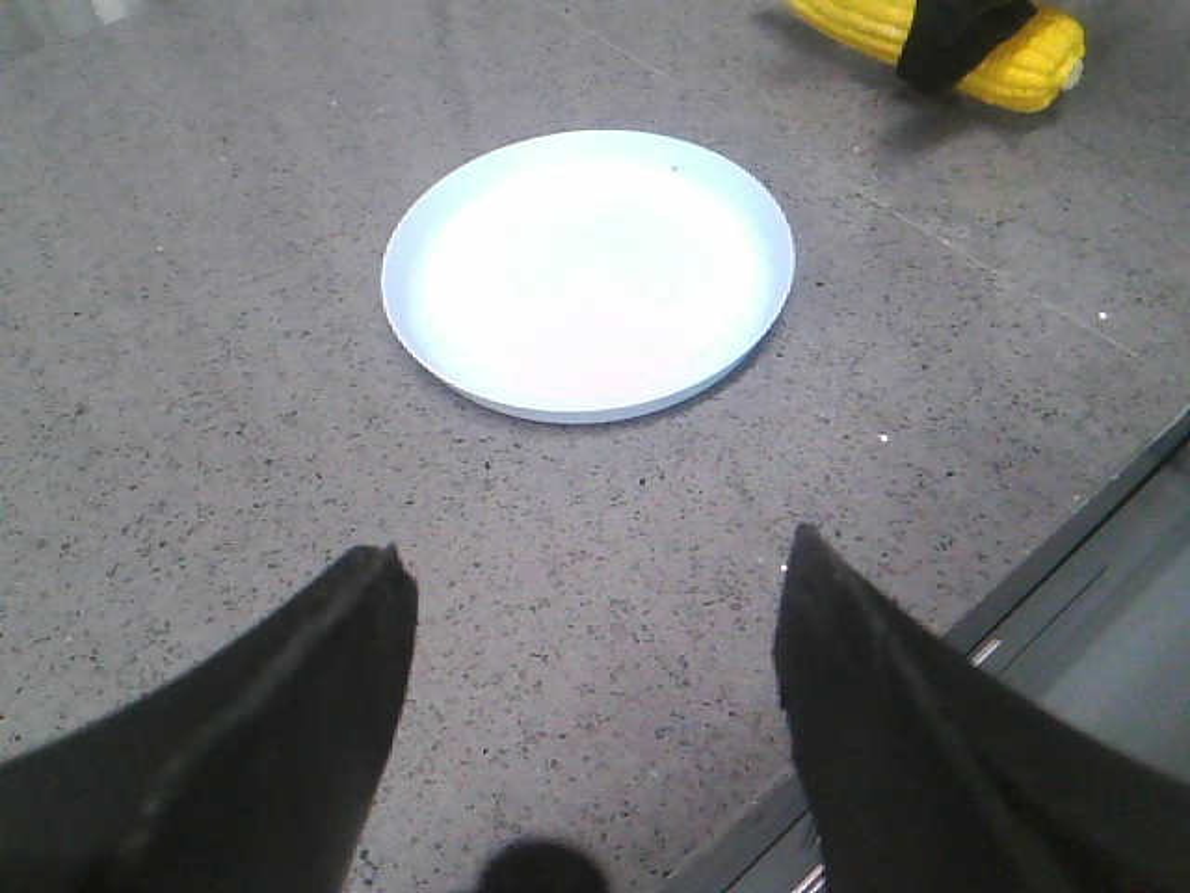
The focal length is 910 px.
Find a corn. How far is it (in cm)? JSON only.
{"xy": [1023, 75], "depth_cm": 44.4}
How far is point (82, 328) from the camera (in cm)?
42.9
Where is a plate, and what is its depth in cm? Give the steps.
Location: (588, 274)
Endpoints: (382, 277), (791, 277)
Span in the image = 791 - 382 = 409 px
Actual span ≈ 18.0 cm
Depth = focal length * actual span / span in the image = 910 * 18.0 / 409 = 40.0 cm
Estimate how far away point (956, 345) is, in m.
0.38
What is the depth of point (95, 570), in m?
0.34
